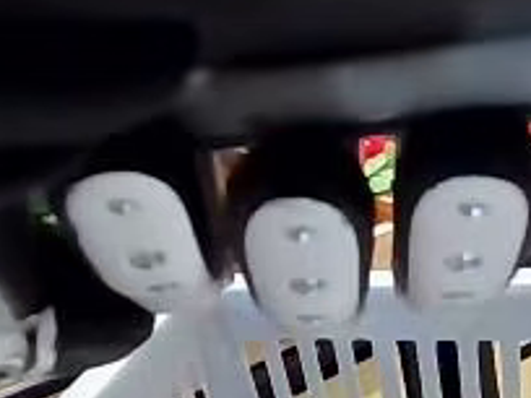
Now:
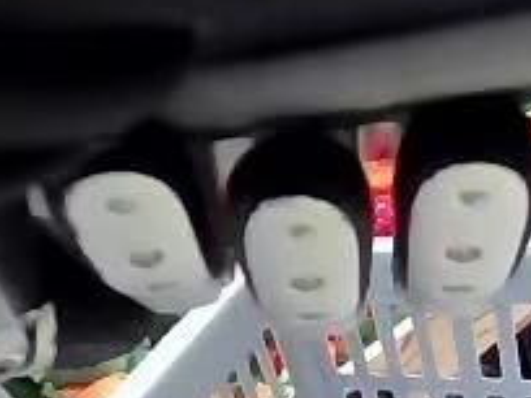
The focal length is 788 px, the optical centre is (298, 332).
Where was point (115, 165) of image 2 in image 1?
on the gripper
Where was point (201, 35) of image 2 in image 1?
on the gripper
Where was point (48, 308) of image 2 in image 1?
on the gripper
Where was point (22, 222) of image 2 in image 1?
on the gripper
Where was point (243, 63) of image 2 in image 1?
on the gripper
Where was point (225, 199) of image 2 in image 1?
on the gripper
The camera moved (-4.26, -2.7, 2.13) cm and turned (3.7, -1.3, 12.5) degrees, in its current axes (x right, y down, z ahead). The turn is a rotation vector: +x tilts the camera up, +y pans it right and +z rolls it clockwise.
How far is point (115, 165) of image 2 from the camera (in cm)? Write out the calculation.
Same point in image 1: it moves with the camera, so can't triangulate
Depth by eye ≈ 7.5 cm
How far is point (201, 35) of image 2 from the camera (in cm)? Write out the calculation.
Same point in image 1: it moves with the camera, so can't triangulate
Depth by eye ≈ 6.3 cm
